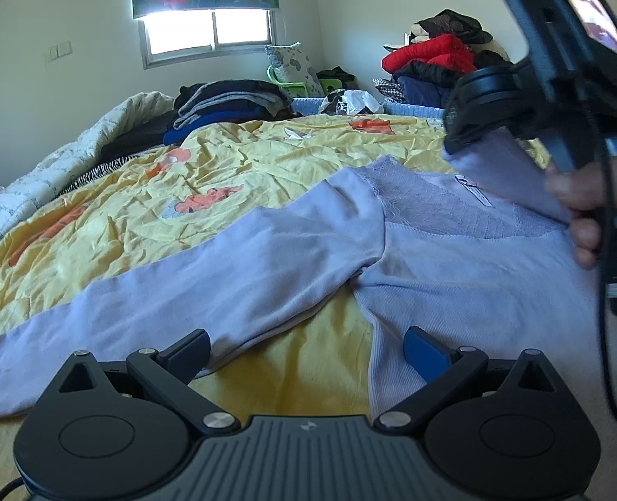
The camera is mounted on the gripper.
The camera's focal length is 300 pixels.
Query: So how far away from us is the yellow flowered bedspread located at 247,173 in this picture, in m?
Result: 0.37 meters from the camera.
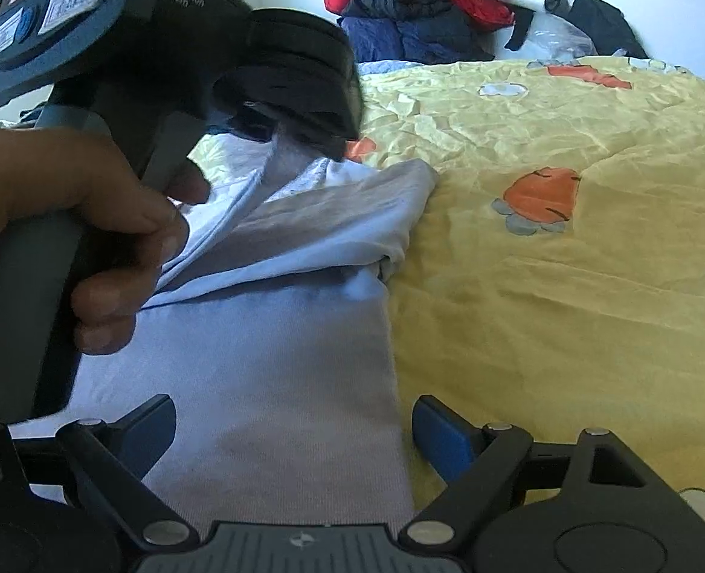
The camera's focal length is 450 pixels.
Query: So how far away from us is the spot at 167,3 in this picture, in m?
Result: 0.10 meters from the camera.
